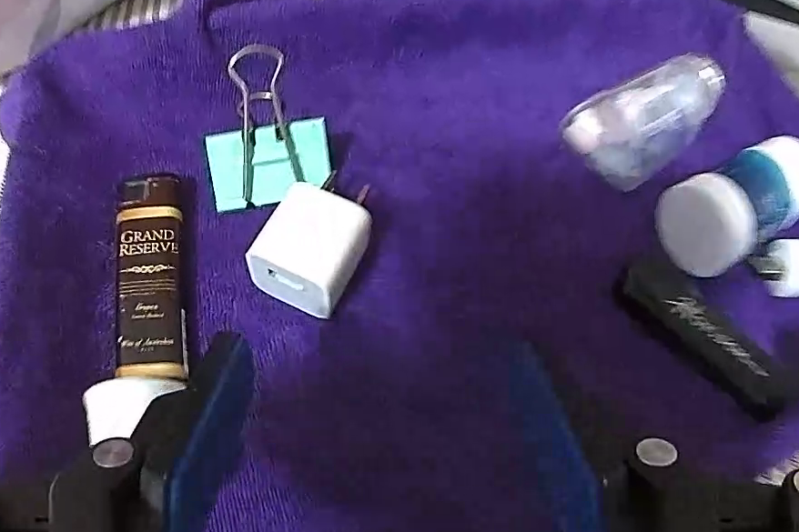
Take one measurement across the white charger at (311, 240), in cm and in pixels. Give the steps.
Physical span ≈ 3.6 cm
Edges: (279, 301), (336, 195)
Span in pixels = √((336 − 279)² + (301 − 195)²) = 120 px
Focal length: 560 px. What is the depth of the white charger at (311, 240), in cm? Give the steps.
Depth = focal length × physical span ÷ span in pixels = 560 × 3.6 ÷ 120 = 16.8 cm
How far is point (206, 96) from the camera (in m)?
0.20
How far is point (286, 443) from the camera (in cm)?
14.6
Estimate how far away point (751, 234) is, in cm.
16.4
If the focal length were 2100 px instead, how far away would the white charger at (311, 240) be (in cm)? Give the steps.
Depth = focal length × physical span ÷ span in pixels = 2100 × 3.6 ÷ 120 = 63.0 cm
